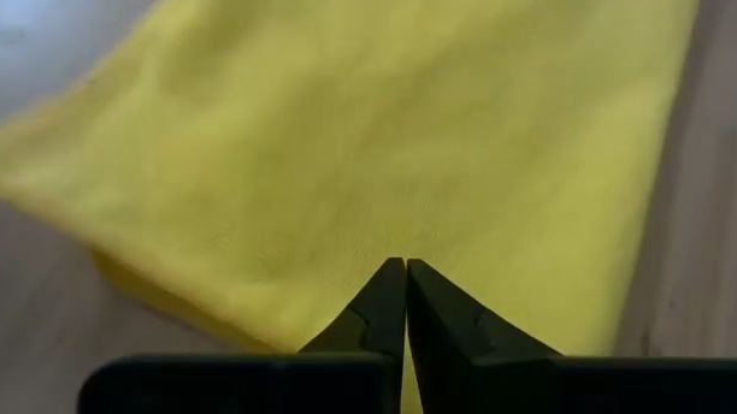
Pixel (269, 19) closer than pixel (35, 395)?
no

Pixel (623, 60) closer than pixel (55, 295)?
no

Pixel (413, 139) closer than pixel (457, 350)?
no

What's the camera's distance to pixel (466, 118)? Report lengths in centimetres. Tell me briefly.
15.0 cm, roughly.

